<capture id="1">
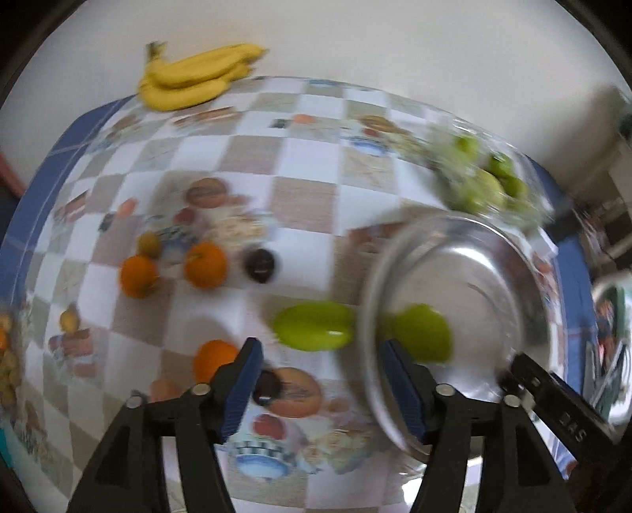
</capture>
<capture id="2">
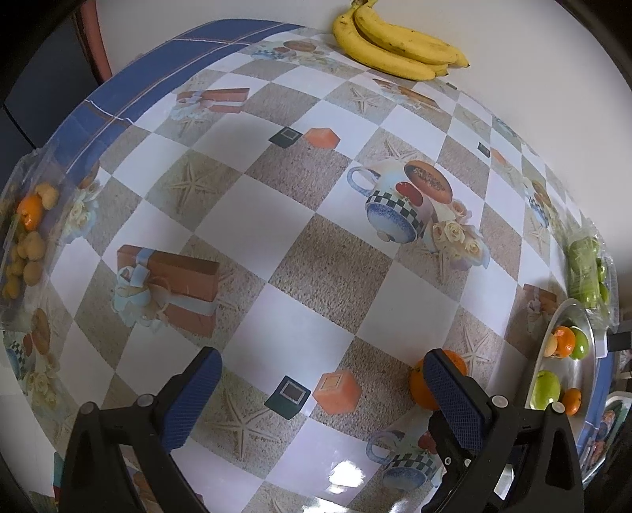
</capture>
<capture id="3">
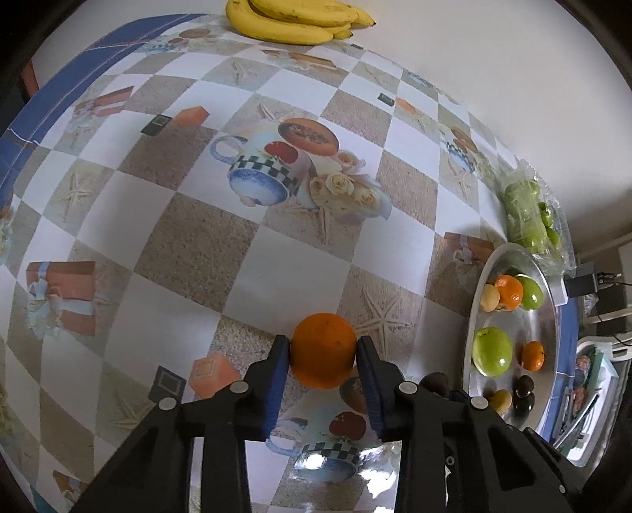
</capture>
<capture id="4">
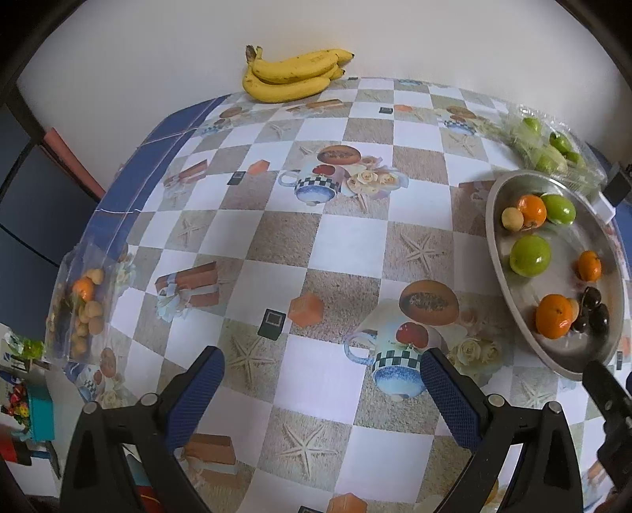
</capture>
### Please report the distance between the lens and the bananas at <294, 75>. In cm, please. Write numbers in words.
Thirty-two centimetres.

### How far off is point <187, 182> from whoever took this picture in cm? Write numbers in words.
Thirty-one centimetres.

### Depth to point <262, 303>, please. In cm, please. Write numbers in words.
Twenty-two centimetres.

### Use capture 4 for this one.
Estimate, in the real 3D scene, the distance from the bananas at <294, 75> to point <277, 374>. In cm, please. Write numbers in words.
Forty-six centimetres.

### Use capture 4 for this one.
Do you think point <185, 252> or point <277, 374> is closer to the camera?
Point <277, 374>.

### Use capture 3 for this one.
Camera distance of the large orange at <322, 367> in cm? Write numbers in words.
Eleven centimetres.

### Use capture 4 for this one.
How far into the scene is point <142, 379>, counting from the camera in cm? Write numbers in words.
Twenty centimetres.

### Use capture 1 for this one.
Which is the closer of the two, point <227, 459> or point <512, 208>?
Point <227, 459>.

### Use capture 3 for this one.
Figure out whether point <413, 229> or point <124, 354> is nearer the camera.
Point <124, 354>.

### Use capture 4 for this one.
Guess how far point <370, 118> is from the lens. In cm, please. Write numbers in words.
Thirty centimetres.

